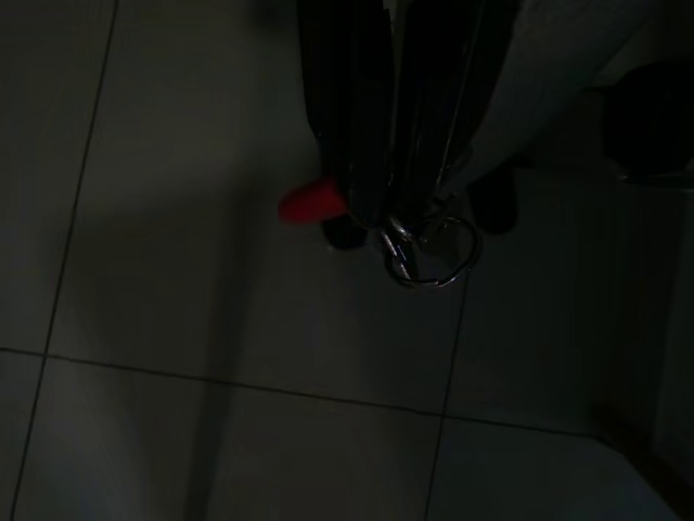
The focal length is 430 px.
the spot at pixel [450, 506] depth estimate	681 mm
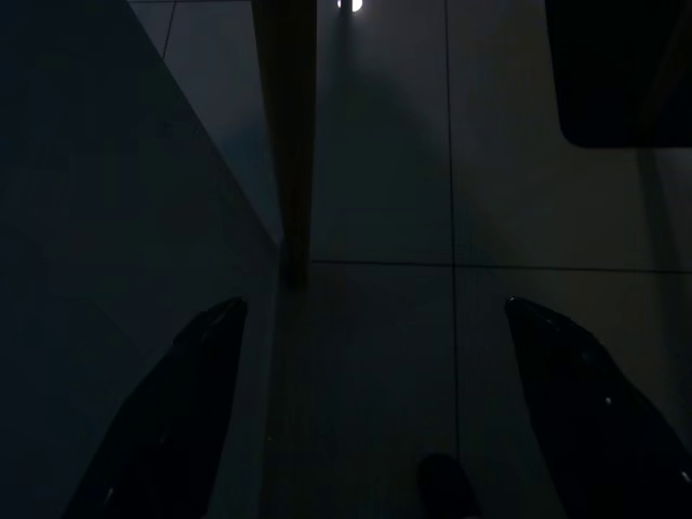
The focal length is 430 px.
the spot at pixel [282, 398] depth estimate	669 mm
